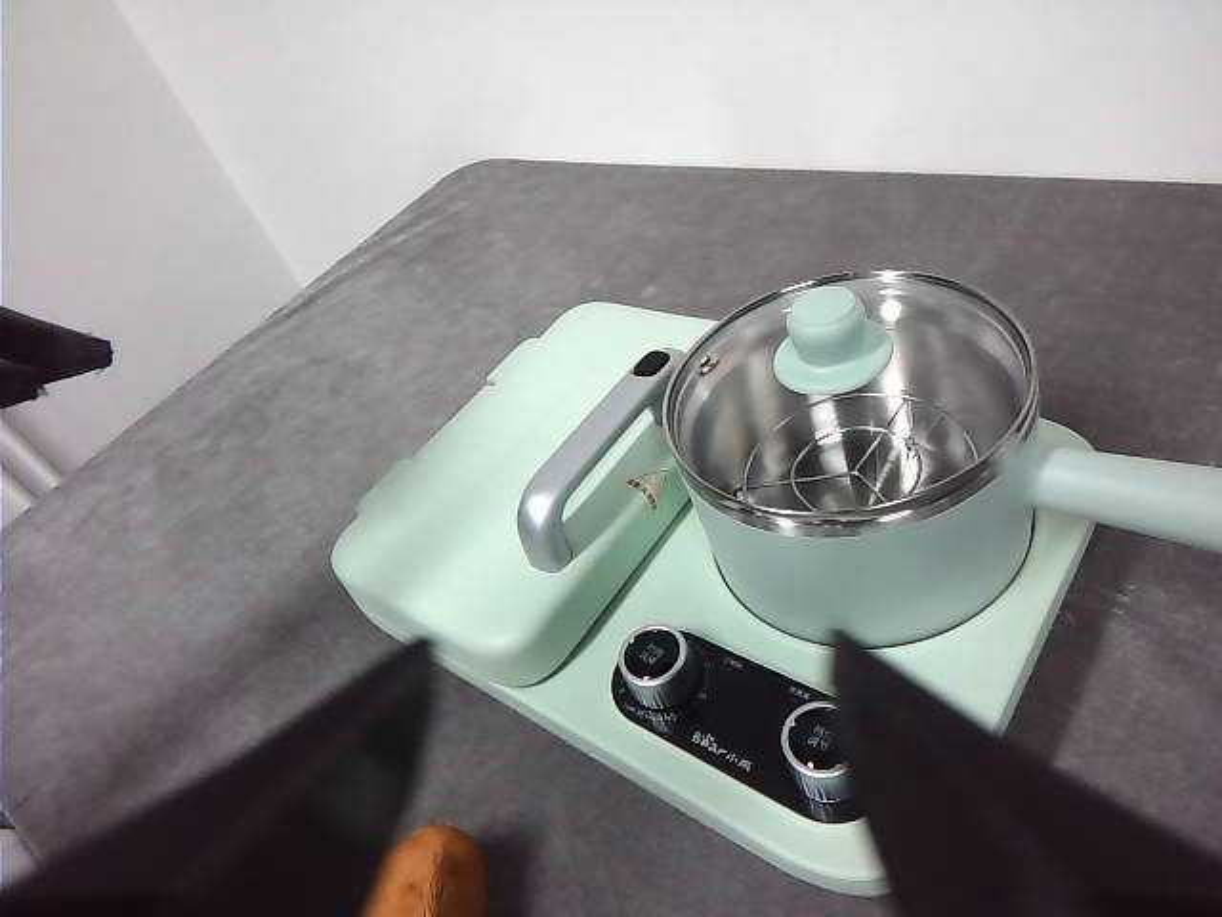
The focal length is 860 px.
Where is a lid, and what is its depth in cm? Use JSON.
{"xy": [846, 434], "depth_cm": 39.9}
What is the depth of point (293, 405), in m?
0.796
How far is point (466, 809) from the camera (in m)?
0.450
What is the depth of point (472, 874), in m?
0.396
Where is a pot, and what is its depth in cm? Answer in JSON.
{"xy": [812, 383], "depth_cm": 34.8}
